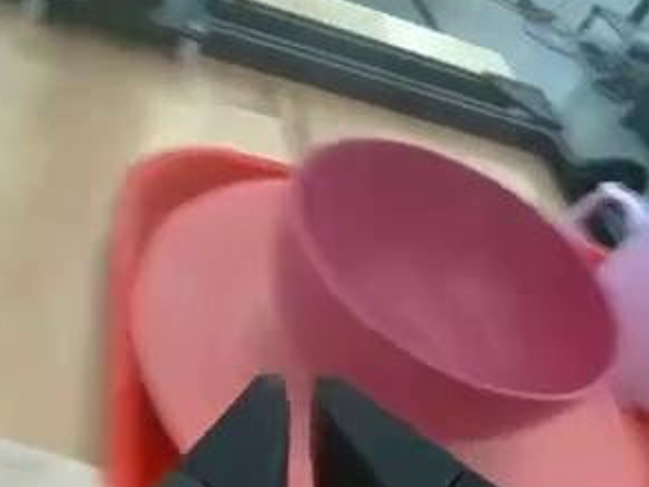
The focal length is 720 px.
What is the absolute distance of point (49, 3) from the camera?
451 mm

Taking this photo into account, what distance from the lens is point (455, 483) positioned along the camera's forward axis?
0.238ft

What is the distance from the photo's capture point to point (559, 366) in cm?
31.3

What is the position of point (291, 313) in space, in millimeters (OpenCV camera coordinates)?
(-14, 28, 280)

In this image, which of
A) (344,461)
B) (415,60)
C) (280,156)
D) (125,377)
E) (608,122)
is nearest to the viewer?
(344,461)

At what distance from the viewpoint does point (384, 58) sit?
0.595 m

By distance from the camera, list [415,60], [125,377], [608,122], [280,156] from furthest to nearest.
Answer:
[608,122], [415,60], [280,156], [125,377]

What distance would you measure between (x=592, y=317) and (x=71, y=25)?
1.184 ft

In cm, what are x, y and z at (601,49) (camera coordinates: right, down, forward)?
(143.3, -100.7, 406.9)

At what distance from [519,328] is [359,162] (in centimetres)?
10.6

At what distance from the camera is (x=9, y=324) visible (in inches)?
10.85

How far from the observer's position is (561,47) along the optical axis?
3893 mm

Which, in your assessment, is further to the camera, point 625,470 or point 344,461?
point 625,470

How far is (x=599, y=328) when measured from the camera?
31.5cm

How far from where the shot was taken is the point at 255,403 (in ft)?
0.302

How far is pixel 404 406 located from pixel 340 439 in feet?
0.590

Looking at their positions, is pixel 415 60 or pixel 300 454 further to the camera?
pixel 415 60

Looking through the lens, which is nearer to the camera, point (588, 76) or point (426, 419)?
point (426, 419)

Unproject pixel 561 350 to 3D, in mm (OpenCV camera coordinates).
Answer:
(100, 47, 320)

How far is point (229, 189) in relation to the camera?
36.7cm

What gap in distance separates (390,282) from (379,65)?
28.5 cm

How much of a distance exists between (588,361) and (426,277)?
3.35 inches

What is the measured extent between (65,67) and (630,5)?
4.624 metres
